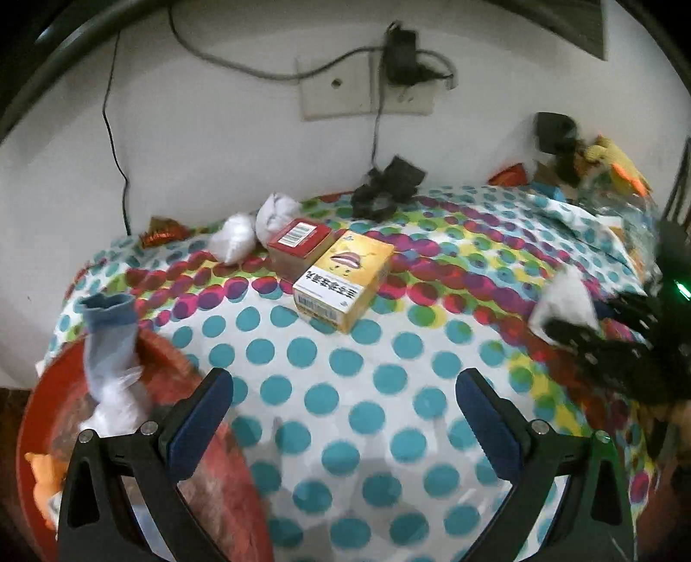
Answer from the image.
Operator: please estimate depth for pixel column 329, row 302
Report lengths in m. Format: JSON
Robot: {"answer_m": 0.196}
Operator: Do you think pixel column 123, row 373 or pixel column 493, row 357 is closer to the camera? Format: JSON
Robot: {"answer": "pixel column 123, row 373"}
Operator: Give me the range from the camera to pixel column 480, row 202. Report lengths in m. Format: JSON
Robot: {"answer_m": 0.345}
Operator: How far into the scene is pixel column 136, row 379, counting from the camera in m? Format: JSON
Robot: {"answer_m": 0.144}
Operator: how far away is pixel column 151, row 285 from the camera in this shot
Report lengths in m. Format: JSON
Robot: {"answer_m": 0.259}
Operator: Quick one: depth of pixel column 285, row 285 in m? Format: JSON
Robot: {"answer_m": 0.251}
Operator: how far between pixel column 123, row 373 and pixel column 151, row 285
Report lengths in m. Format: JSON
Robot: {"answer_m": 0.151}
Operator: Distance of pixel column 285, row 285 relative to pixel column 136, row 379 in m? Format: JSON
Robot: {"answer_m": 0.161}
